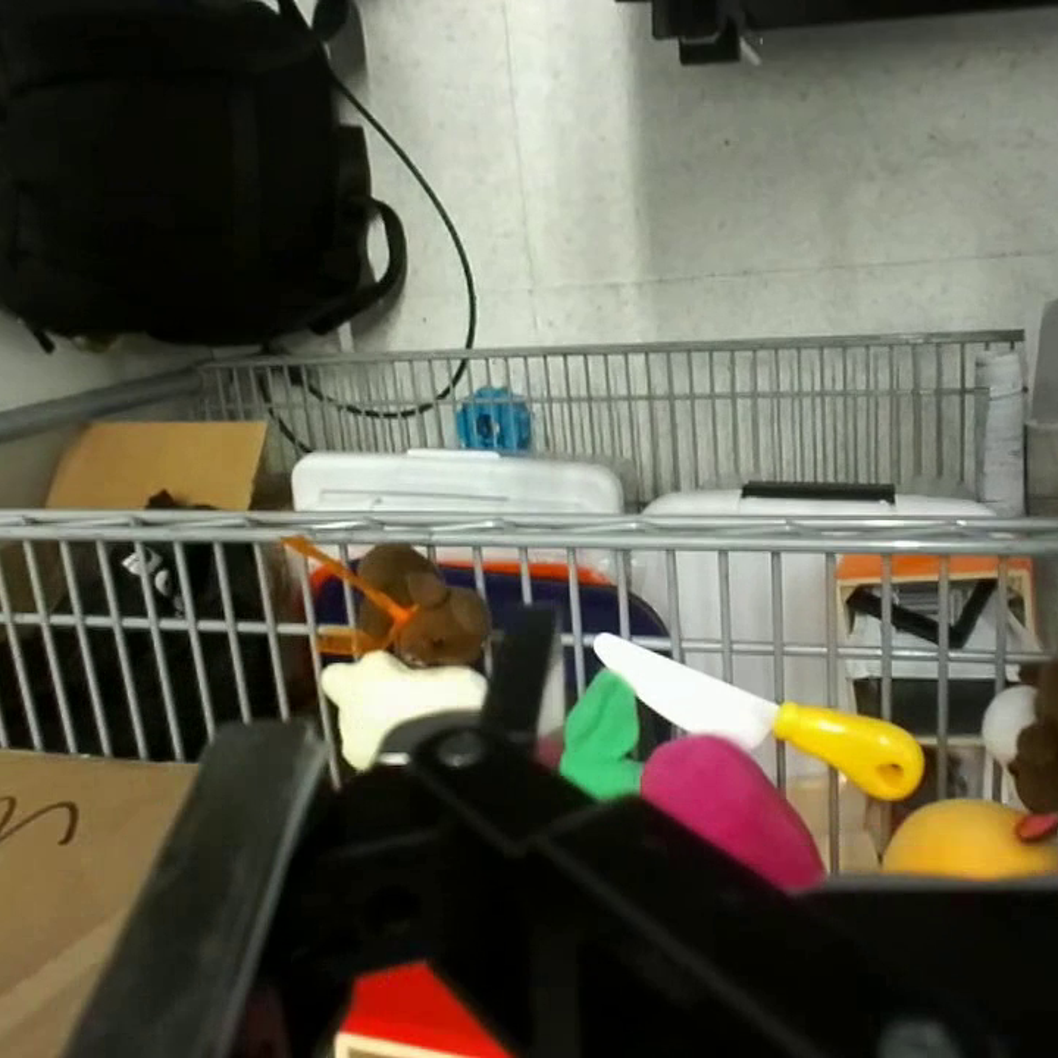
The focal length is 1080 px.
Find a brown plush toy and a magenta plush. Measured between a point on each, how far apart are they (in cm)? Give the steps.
Brown plush toy: pixel (443, 629), depth ≈ 40.9 cm
Magenta plush: pixel (710, 788), depth ≈ 39.0 cm
Offset across the image ≈ 11.5 cm
Depth offset = 40.9 − 39.0 = 1.9 cm
Total distance = √(offset across the image² + depth offset²) = √(11.5² + 1.9²) = 11.7 cm
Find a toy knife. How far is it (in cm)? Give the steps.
Pixel: (867, 747)
Opposite edges: (601, 660), (922, 774)
Size in pixels = √((922 − 601)² + (774 − 660)²) = 341 px
True size ≈ 12.8 cm
Depth = focal length × true size / size in pixels = 1080 × 12.8 / 341 = 40.5 cm
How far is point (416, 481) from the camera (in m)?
0.902
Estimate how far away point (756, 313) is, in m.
1.110
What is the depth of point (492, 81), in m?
1.101
